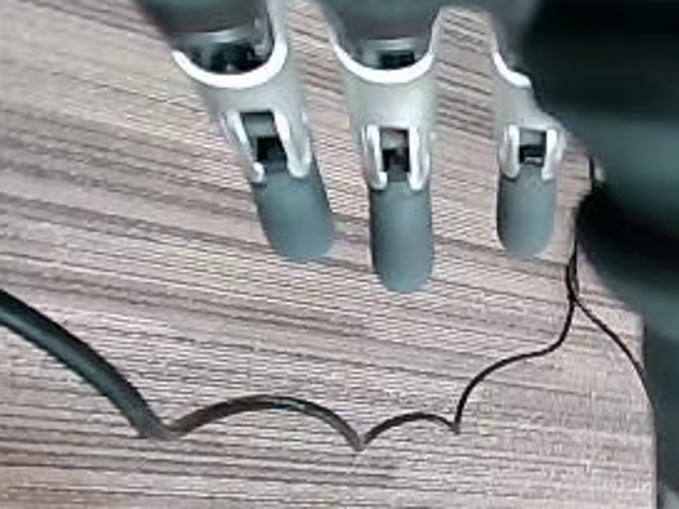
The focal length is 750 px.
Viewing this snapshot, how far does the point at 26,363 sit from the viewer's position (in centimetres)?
59.0

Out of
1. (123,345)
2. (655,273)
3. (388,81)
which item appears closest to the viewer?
(655,273)

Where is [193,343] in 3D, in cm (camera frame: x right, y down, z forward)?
(-10.7, 6.9, 61.4)

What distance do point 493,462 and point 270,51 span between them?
0.568m

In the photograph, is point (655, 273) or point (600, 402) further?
point (600, 402)

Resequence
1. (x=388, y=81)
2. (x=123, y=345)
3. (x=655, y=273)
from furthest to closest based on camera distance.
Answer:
(x=123, y=345)
(x=388, y=81)
(x=655, y=273)

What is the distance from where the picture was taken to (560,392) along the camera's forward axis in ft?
2.207

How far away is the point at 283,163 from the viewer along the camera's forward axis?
0.165 m

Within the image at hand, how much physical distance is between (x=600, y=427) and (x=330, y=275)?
285mm

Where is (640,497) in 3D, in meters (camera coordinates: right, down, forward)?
(0.283, 0.228, 0.663)

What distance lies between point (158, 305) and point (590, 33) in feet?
1.903

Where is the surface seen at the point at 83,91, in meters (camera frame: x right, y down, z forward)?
(-0.174, -0.109, 0.643)

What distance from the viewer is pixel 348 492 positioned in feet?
2.008

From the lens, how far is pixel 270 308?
0.634m

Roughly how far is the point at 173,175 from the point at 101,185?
4.9 cm

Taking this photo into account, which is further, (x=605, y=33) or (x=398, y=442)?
(x=398, y=442)

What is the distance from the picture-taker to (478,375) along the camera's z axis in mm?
659

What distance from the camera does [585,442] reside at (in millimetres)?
666

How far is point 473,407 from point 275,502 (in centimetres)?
18.4

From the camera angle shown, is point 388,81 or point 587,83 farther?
point 388,81

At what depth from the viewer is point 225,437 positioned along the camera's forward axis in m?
0.604

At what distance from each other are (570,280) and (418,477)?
0.240 meters

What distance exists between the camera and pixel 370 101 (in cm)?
15.0
